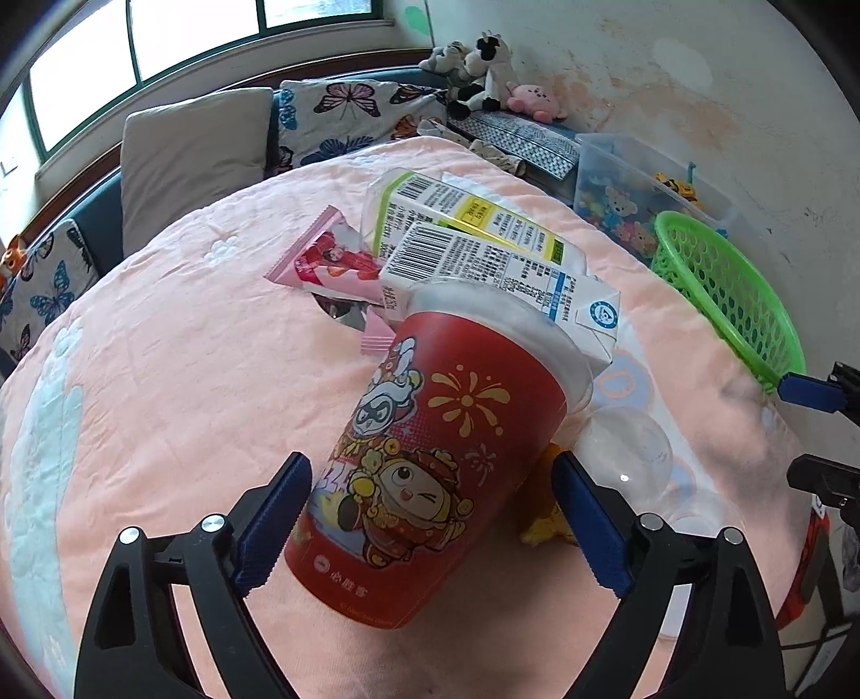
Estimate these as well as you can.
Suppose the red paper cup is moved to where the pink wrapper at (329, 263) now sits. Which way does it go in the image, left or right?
left
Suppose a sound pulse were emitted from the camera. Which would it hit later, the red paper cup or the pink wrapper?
the pink wrapper
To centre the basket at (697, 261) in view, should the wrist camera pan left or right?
right
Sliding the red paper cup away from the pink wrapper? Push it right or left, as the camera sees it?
right
